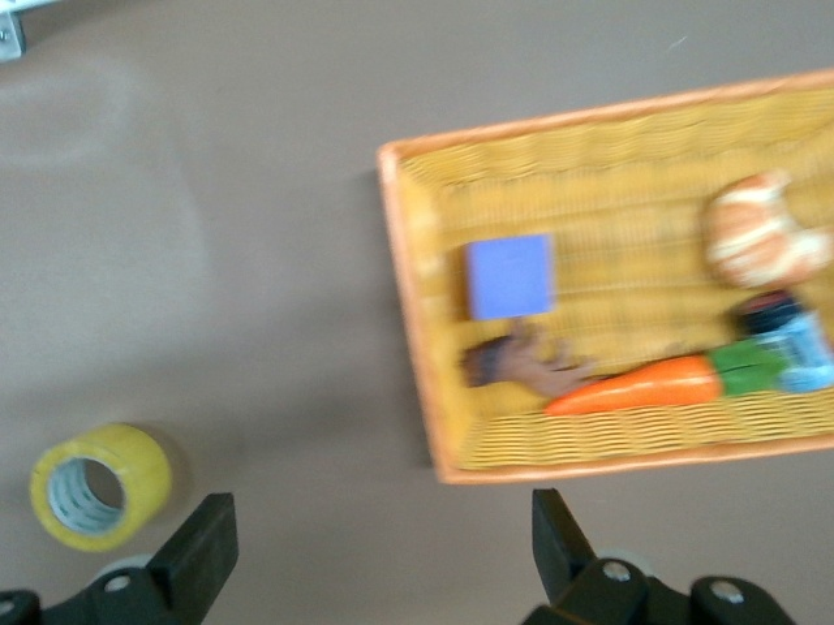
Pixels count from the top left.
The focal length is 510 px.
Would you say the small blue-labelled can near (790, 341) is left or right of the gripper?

Right, as far as I can tell.

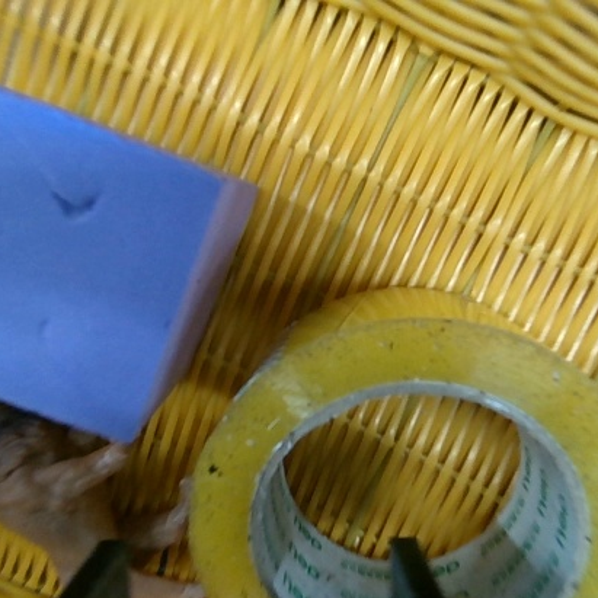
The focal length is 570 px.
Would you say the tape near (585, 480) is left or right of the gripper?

Right, as far as I can tell.

